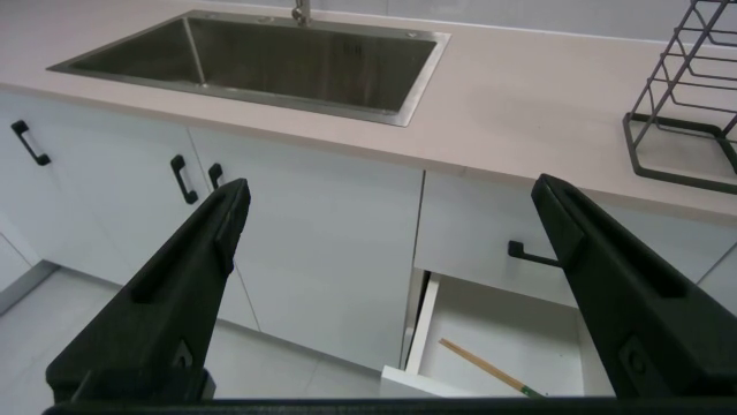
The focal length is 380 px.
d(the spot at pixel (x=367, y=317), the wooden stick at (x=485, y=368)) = 24 centimetres
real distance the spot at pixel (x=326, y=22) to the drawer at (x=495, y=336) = 80 centimetres
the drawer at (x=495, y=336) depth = 74 centimetres
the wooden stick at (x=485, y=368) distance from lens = 69 centimetres
